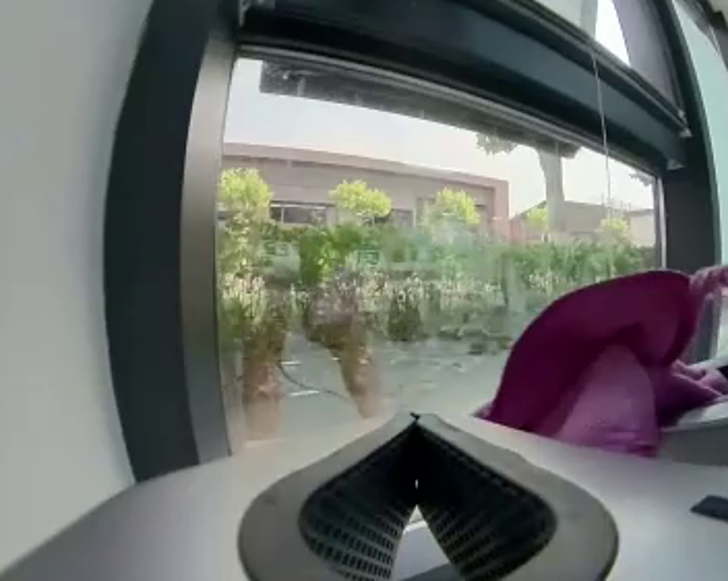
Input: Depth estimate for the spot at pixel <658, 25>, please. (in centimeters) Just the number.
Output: 37.8
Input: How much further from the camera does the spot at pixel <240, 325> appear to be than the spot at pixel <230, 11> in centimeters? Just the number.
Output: 10.8
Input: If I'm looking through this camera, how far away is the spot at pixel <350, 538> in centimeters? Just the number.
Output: 7.4
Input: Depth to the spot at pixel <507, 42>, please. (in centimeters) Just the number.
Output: 26.4
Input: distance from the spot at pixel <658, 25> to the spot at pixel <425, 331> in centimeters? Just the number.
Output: 88.6
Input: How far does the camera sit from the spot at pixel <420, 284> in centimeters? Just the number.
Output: 35.4
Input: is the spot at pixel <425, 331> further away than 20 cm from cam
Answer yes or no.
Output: Yes
